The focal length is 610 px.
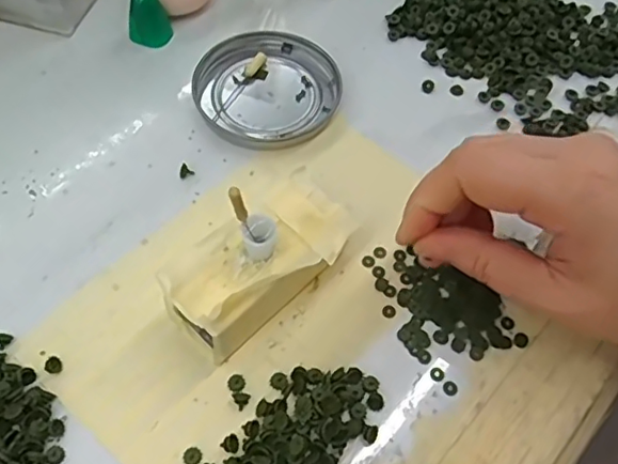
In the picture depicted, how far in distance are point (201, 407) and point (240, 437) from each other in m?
0.02

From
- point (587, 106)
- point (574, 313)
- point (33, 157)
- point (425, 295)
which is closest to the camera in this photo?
point (574, 313)

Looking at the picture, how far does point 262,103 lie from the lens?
334 mm

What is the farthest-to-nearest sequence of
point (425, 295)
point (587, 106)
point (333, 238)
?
point (587, 106), point (425, 295), point (333, 238)

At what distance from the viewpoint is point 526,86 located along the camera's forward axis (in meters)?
0.35

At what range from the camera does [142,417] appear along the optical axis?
24.4cm

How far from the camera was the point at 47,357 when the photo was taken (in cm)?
25.4

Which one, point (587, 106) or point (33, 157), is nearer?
point (33, 157)

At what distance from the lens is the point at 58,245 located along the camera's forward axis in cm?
28.4

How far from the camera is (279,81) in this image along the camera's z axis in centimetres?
34.5

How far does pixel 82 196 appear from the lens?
0.978 ft

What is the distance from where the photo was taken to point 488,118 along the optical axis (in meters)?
0.34

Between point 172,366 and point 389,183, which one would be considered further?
point 389,183

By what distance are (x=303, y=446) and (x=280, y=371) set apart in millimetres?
32

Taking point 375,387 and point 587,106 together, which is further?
point 587,106

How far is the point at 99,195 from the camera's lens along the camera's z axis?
29.9 cm

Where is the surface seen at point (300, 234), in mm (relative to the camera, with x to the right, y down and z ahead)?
(-4, 1, 254)

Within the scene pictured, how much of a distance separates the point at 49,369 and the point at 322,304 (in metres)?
0.12

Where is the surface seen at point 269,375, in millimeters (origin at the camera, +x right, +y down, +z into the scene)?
(-17, 60, 255)

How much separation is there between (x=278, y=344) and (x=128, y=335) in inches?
2.58

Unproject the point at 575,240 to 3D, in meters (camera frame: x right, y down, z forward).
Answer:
(0.093, 0.003, 0.217)

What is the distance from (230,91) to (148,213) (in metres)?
0.09

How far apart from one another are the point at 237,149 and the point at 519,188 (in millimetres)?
151
